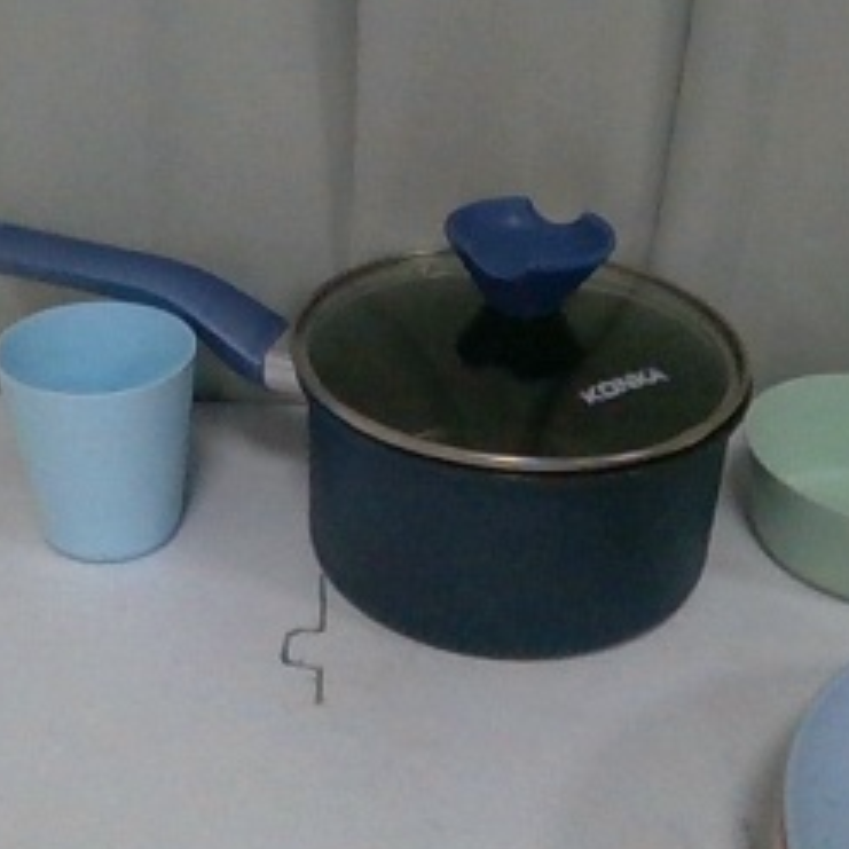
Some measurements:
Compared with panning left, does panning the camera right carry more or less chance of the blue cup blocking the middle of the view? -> Less.
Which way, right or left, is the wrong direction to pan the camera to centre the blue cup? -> Right.
